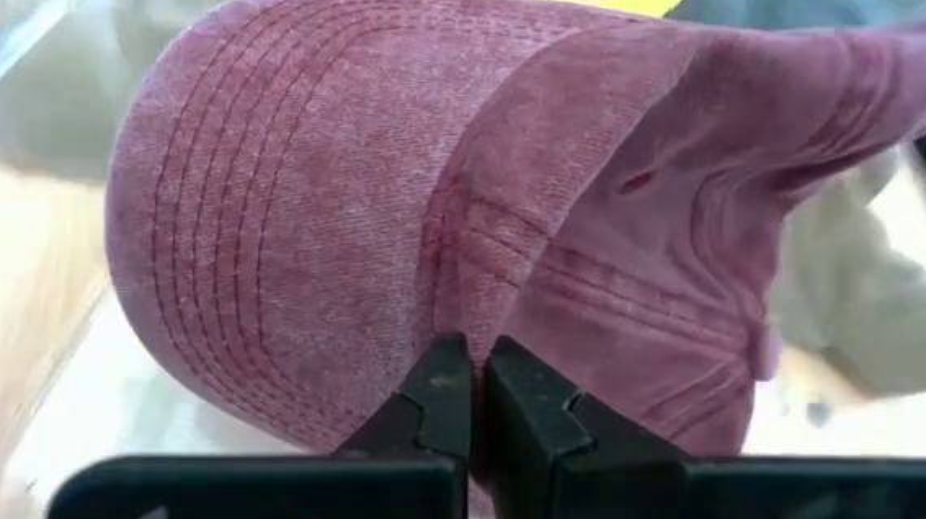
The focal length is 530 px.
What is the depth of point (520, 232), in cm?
9.1
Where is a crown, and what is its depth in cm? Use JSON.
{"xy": [458, 306], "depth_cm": 9.4}
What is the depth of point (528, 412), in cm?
6.9
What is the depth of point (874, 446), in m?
0.26
